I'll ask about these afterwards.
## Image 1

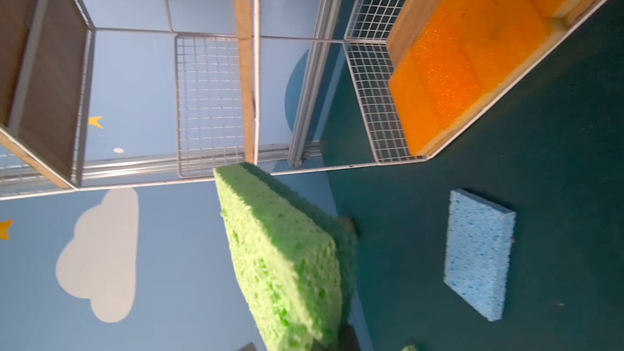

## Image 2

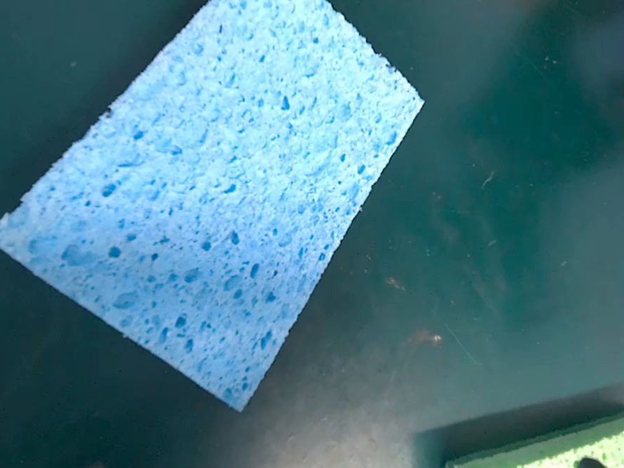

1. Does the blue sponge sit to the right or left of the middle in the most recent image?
Left
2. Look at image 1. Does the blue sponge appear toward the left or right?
Right
